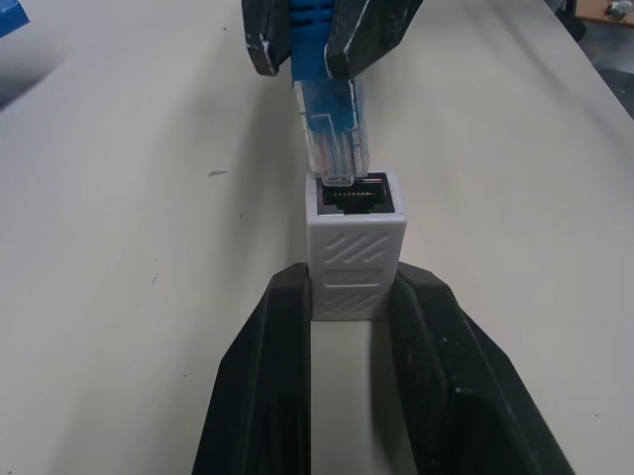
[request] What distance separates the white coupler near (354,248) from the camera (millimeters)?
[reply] 82
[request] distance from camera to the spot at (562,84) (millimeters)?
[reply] 175
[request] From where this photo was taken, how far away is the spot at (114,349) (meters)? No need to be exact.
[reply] 0.09
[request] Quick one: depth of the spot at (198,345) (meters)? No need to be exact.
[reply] 0.09
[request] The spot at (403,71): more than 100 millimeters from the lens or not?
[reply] Yep
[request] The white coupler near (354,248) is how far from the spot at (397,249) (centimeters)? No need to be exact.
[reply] 1
